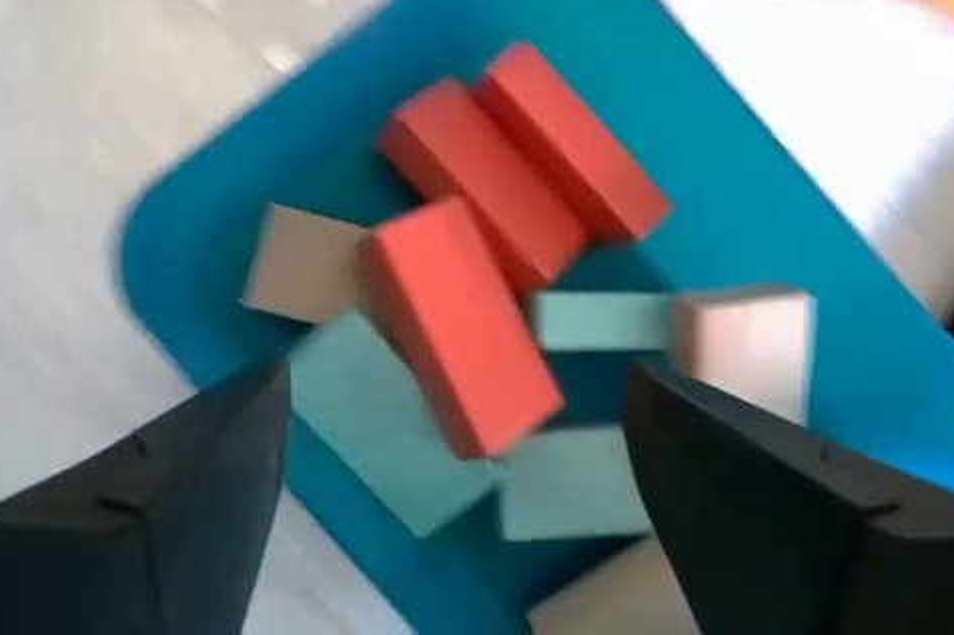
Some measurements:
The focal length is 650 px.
Image-frame vertical shift to point the jaws at the blue tray at pixel (896, 397):
Down
the blue tray at pixel (896, 397) forward distance from tips along the tool axis:
46 mm
the blue tray at pixel (896, 397) sideways correction:
Right by 115 mm
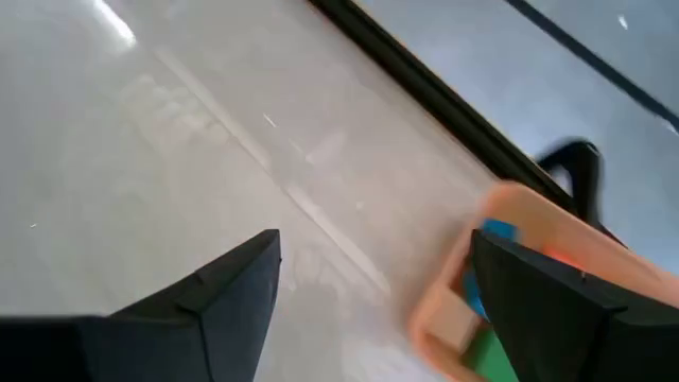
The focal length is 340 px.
the orange tray at pixel (539, 225) forward distance from tips along the tool axis:
126 mm
the orange tray at pixel (539, 225) sideways correction:
Right by 133 mm
